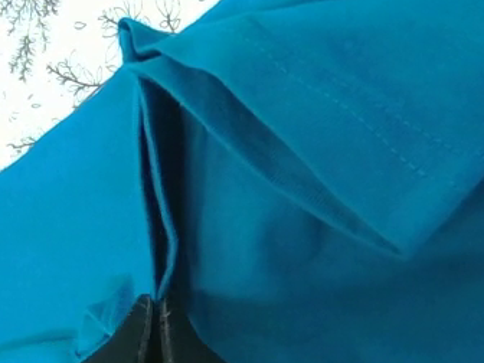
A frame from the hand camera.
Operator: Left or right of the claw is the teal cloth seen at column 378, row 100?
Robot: For the teal cloth seen at column 378, row 100, it's right.
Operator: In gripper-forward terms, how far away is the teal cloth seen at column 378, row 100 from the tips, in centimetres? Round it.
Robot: The teal cloth seen at column 378, row 100 is 1 cm ahead.
